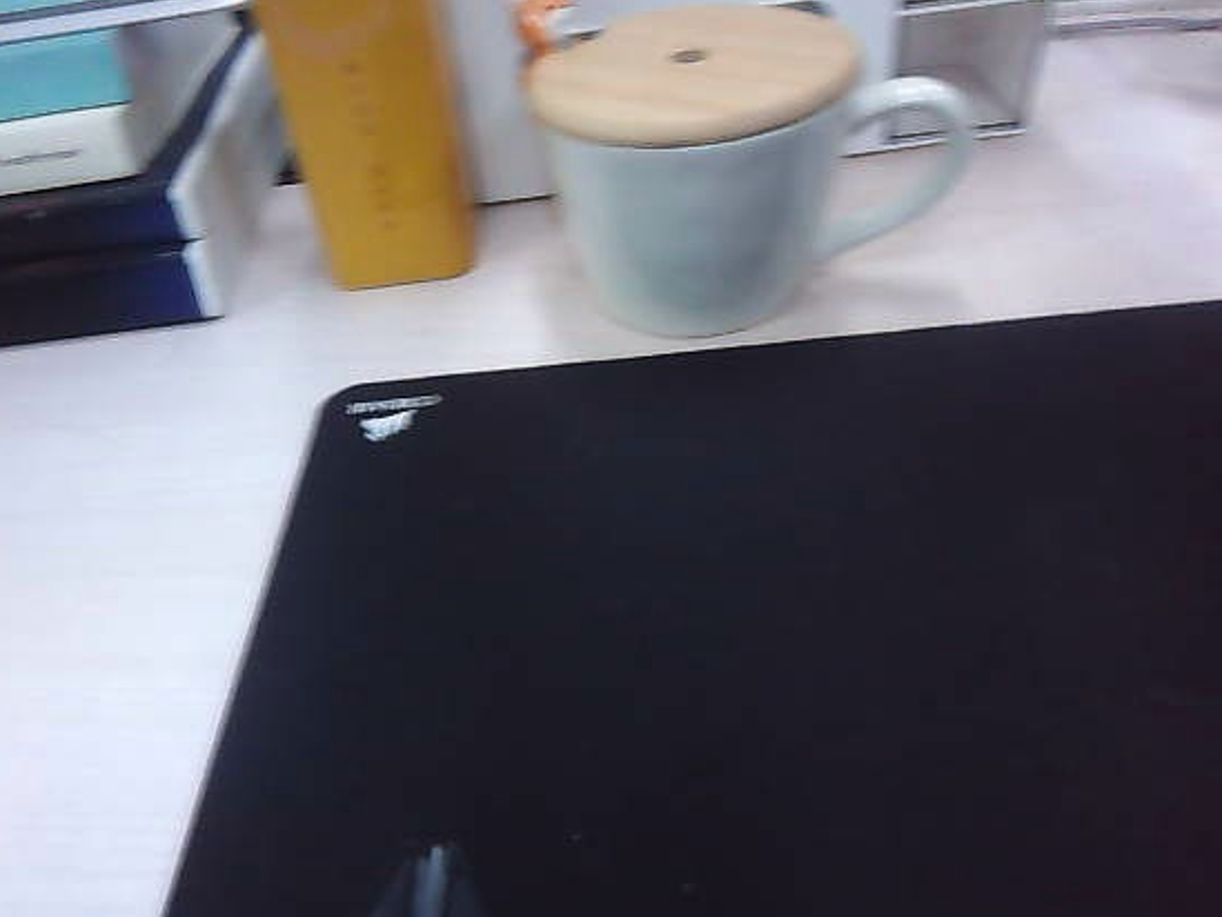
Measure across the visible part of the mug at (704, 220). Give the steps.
True span ≈ 12.1 cm
Edge pixels: (570, 239), (952, 186)
Span in pixels = √((952 − 570)² + (239 − 186)²) = 386 px
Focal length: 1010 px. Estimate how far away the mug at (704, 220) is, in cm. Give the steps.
Distance from the camera = focal length × true span ÷ span in pixels = 1010 × 12.1 ÷ 386 = 31.7 cm
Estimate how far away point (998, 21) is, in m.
0.402
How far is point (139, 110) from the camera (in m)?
0.392
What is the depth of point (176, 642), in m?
0.267
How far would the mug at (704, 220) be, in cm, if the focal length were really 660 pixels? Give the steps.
Distance from the camera = focal length × true span ÷ span in pixels = 660 × 12.1 ÷ 386 = 20.7 cm
